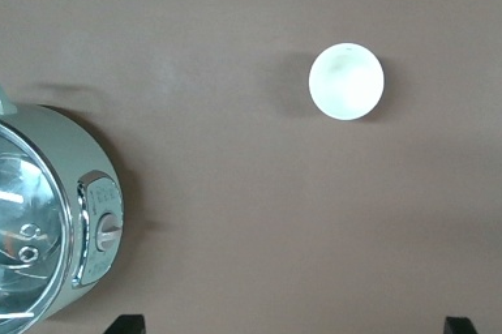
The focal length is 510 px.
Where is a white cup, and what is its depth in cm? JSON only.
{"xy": [346, 75], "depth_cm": 53.0}
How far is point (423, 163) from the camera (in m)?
0.607
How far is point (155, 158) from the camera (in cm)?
61.3
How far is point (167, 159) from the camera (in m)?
0.613
